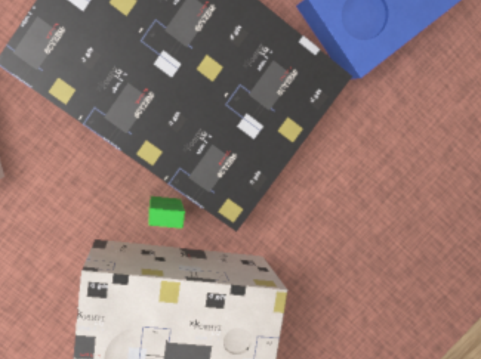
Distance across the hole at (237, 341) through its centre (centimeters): 1.9
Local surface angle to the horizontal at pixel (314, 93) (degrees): 0
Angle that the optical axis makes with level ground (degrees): 77
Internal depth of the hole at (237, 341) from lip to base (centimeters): 0.4
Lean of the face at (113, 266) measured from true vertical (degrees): 1
